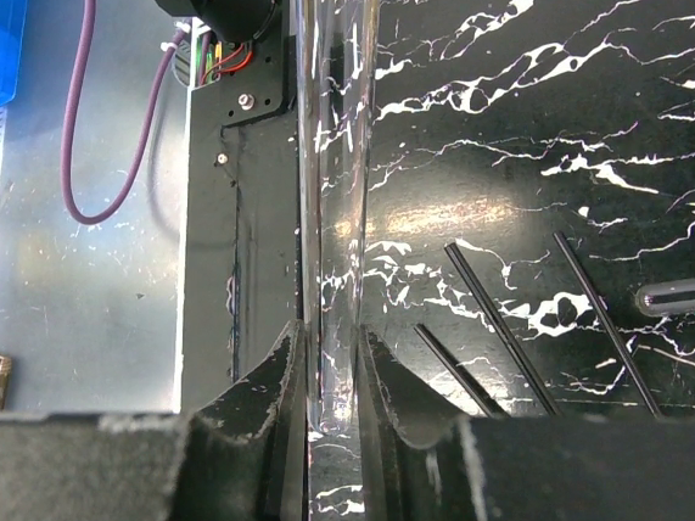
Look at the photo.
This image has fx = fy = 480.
Checking: how far is the point at <498, 73> from my camera right now? Along the camera's viewing axis, the point at <498, 73> is 13.0 inches out.
distance from camera to the point at <403, 195>? From where the picture was taken, the point at <403, 195> is about 13.7 inches away.
Distance of the point at <24, 353> from the lens? The z-distance from the camera to the point at <24, 353> is 20.7 inches.
The point at <200, 34> is how far from the camera? The photo places the point at <200, 34> at a depth of 18.7 inches.
Less than 30 inches between the lens and the point at <555, 111>? Write 1 for yes and 0 for no. 1
